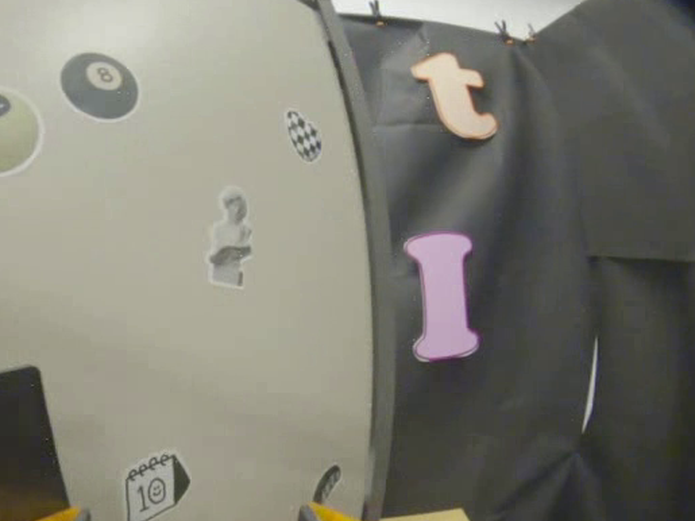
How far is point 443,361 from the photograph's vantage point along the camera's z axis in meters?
1.055

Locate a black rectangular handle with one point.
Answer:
(7, 447)

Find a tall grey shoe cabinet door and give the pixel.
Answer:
[118,298]

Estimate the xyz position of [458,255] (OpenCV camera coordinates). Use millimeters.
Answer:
(271, -24, 1060)

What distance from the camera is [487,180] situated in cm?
109.6

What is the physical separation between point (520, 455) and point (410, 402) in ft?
1.351

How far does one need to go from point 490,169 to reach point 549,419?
75.6 centimetres

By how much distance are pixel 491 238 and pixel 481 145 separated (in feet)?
0.903

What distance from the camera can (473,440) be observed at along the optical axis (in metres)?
1.066

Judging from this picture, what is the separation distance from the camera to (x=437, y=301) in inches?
41.14

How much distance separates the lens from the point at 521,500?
1.086m

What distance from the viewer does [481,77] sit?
112.5 cm

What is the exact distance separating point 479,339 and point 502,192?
42.5 centimetres

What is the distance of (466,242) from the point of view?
106.8 cm

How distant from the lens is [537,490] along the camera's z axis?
42.90 inches

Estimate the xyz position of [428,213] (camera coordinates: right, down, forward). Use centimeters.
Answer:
(20.1, -13.3, 106.5)
